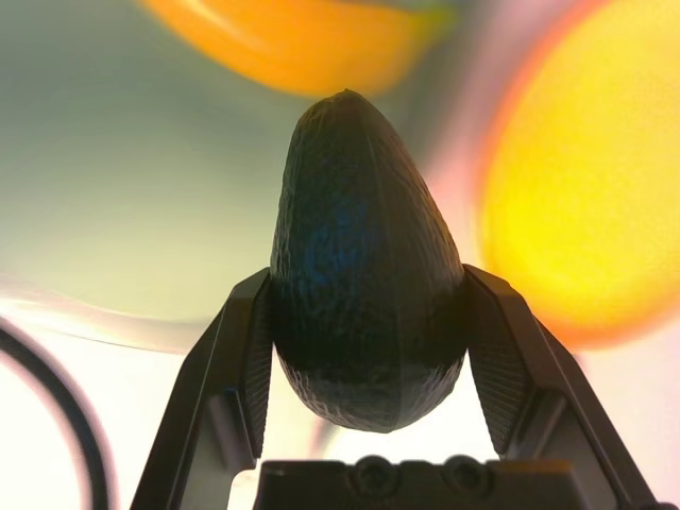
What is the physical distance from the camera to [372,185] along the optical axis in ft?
0.343

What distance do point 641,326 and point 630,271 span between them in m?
0.048

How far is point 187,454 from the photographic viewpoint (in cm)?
6.8

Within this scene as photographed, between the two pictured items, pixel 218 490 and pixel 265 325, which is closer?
pixel 218 490

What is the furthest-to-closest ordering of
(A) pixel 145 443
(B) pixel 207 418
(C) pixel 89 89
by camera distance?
1. (A) pixel 145 443
2. (C) pixel 89 89
3. (B) pixel 207 418

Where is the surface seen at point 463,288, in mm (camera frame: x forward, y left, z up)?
(116, -36, -9)

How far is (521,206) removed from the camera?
0.735 feet

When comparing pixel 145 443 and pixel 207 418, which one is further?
pixel 145 443

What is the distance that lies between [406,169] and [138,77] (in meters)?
0.128

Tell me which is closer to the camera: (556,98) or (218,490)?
(218,490)

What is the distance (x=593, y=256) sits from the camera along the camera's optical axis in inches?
9.67

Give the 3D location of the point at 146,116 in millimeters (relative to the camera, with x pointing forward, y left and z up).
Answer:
(178, 81, 59)

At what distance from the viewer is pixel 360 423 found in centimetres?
11.6

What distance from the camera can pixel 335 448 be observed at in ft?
0.864

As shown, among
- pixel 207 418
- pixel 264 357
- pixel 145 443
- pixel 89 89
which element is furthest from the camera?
pixel 145 443

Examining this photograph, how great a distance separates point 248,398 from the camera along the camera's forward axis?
83mm

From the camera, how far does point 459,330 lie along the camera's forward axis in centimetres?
11.3

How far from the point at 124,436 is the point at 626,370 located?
0.329 meters

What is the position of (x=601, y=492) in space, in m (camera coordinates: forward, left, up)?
(0.066, -0.043, -0.038)

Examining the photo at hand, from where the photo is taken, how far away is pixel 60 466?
23.7cm

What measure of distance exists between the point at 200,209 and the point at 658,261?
10.63 inches

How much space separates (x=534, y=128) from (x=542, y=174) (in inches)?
1.00

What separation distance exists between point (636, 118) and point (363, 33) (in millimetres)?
153
